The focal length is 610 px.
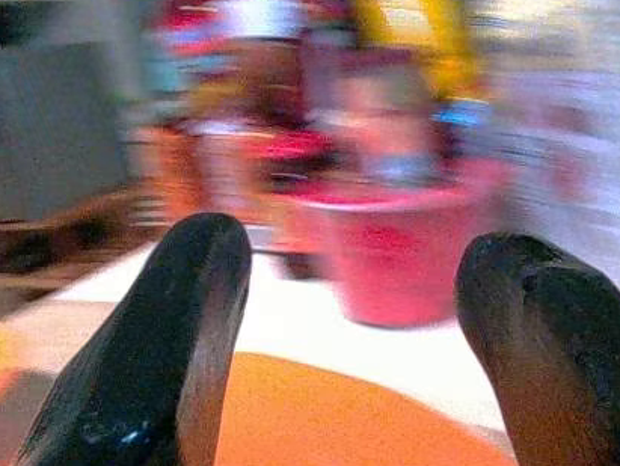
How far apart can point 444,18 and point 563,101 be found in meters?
0.121

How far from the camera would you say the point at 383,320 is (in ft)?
1.100

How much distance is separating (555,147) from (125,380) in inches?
12.42

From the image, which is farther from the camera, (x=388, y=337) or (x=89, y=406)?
(x=388, y=337)

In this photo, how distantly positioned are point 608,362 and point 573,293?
0.036ft

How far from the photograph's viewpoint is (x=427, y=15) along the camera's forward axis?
398 mm

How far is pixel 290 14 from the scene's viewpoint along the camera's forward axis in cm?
42.8

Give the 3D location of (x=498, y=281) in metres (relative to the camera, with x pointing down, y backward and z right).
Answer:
(0.007, -0.086, 0.027)

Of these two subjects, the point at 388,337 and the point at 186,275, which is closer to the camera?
the point at 186,275

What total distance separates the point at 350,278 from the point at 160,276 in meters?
0.272

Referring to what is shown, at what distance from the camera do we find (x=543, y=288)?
74 mm

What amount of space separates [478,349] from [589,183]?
0.828 feet

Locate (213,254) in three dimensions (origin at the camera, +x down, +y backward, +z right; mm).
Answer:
(3, -83, -13)

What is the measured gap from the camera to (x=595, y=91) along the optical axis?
285 millimetres

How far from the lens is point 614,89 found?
272 millimetres

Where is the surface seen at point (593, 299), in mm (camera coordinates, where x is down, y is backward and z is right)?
(8, -71, 33)

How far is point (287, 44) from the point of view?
439mm

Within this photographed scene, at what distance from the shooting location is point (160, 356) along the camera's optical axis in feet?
0.208

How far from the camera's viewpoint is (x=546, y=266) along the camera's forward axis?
0.079m
